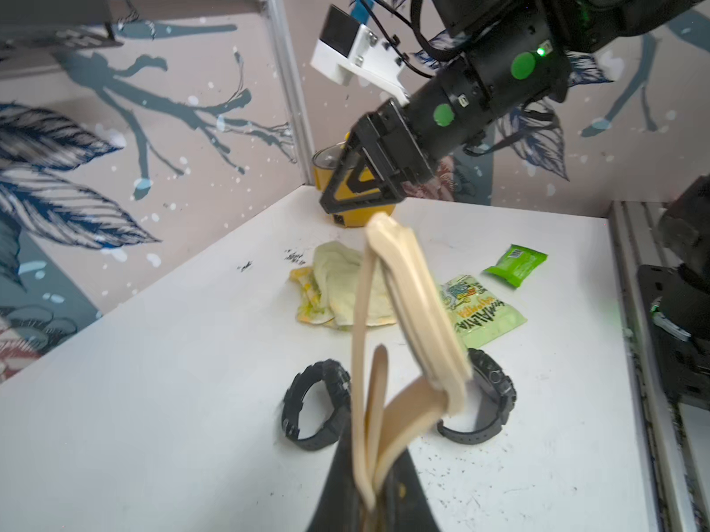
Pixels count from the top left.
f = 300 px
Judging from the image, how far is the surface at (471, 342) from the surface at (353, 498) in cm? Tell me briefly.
Looks like 31.9 centimetres.
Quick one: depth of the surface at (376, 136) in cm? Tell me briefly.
22.2 centimetres.
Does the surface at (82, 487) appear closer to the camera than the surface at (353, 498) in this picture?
no
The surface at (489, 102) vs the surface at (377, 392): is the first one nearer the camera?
no
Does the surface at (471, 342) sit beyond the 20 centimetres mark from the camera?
yes
